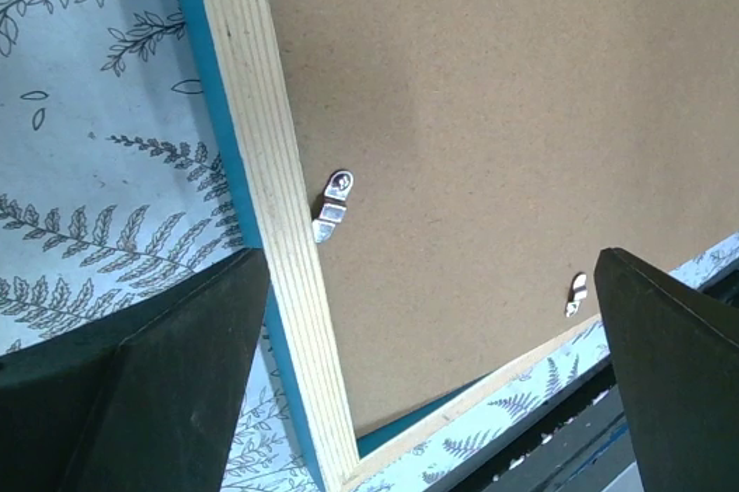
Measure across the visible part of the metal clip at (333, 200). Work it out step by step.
Real size ≈ 2.4 cm
Endpoints: (320, 242), (344, 170)
Size in the image = √((344 - 320)² + (242 - 170)²) = 76 px
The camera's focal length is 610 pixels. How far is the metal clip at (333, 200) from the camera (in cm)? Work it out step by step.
Depth = focal length × real size / size in the image = 610 × 2.4 / 76 = 19.3 cm
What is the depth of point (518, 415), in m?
0.334
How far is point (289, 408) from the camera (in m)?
0.214
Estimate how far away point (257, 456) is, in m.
0.221
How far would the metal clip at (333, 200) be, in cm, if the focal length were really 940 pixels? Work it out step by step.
Depth = focal length × real size / size in the image = 940 × 2.4 / 76 = 29.7 cm
